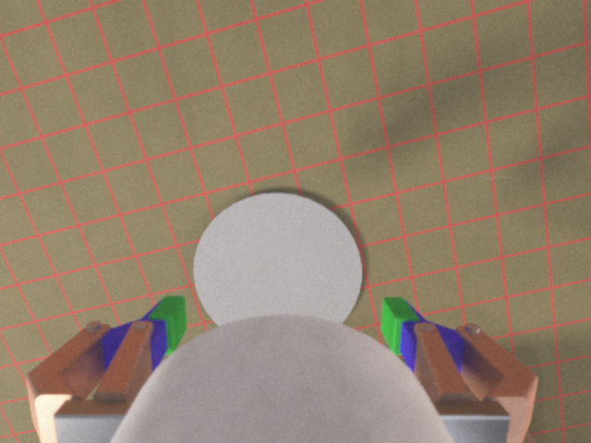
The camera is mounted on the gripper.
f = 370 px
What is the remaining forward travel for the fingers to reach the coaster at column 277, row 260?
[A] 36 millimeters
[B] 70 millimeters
B
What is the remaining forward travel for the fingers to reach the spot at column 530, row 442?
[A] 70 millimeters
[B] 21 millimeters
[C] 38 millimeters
C
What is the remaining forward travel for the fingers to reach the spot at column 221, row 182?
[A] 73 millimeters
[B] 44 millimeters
A
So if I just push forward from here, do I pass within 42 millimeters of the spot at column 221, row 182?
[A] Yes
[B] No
B
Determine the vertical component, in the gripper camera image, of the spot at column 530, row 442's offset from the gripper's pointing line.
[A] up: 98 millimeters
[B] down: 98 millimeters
B
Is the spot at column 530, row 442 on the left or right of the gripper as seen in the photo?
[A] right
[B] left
A
